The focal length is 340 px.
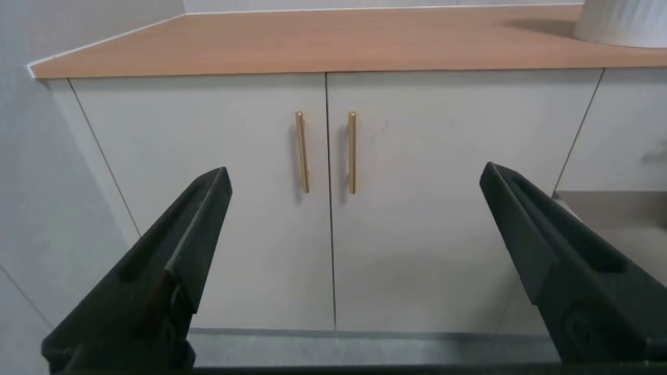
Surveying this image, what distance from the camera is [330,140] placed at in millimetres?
561

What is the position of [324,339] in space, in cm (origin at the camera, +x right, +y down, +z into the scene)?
(-2.1, 41.6, 95.8)

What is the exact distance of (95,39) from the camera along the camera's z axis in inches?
24.62

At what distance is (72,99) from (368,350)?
0.873m

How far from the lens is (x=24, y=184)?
0.504 metres

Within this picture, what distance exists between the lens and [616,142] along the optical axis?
21.46 inches

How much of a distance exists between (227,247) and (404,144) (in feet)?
1.375

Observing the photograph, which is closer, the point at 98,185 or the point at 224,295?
the point at 98,185

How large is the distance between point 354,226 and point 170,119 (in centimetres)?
37.8

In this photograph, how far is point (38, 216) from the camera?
52.6cm

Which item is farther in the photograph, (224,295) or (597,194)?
(224,295)

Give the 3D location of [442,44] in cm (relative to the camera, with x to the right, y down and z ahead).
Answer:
(17.7, -23.7, 54.6)

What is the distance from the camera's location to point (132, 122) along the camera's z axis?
55.6 cm

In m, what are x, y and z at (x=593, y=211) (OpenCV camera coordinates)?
(0.485, 0.038, 0.625)

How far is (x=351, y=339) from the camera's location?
3.134 ft

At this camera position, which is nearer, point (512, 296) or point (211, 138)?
point (211, 138)

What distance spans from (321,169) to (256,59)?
8.02 inches

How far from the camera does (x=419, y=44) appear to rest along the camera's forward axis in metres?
0.551

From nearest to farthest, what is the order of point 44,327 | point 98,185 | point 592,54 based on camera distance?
point 592,54 → point 44,327 → point 98,185

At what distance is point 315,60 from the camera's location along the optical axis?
0.482 m

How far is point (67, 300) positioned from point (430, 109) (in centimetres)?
68.6

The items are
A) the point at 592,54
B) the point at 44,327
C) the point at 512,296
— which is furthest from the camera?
the point at 512,296

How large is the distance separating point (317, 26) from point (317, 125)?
12.39 inches
